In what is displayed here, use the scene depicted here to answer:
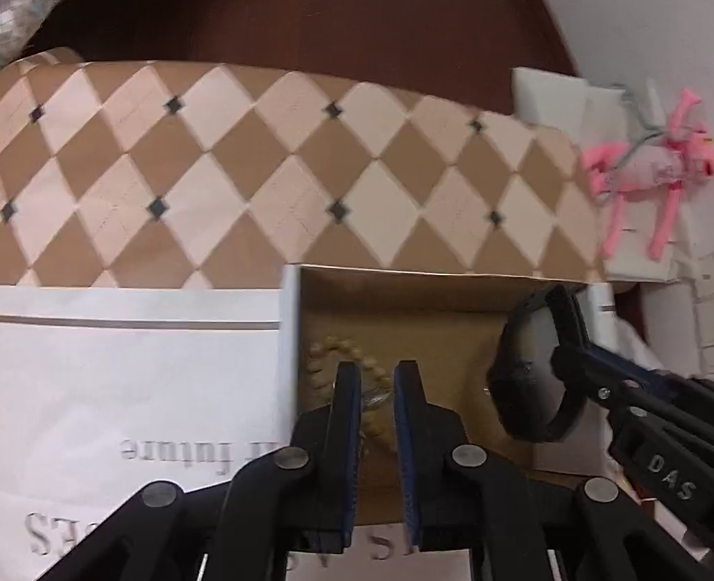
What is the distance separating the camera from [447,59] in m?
0.965

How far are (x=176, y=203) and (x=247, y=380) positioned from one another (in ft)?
0.399

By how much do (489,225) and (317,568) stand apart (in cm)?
26.5

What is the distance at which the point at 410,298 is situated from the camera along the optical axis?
245 mm

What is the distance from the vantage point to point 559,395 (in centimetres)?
19.2

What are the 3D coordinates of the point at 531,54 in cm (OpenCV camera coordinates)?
(52.0, -69.9, 106.6)

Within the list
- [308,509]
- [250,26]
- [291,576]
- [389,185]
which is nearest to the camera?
[308,509]

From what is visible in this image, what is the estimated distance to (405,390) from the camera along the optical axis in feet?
0.354

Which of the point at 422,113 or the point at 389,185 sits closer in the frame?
the point at 389,185

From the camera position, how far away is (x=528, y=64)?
104.6 centimetres

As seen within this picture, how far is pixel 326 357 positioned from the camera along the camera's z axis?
25.4cm

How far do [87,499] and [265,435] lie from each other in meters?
0.123

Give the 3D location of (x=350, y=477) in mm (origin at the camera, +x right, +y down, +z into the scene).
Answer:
(-1, 35, 75)

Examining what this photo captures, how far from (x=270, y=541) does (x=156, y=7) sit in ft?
3.760

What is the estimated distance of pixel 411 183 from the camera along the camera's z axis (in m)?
0.302

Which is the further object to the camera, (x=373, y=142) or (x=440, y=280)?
(x=373, y=142)

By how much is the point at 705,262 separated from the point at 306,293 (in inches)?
31.27

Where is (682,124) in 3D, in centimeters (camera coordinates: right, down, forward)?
(60.4, -29.7, 58.1)

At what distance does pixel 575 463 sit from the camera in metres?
0.229

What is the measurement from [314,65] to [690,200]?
85.5 cm

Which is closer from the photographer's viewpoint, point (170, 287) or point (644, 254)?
point (170, 287)

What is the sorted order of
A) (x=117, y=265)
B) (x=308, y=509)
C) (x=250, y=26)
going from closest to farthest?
(x=308, y=509) < (x=117, y=265) < (x=250, y=26)

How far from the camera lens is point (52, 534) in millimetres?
185
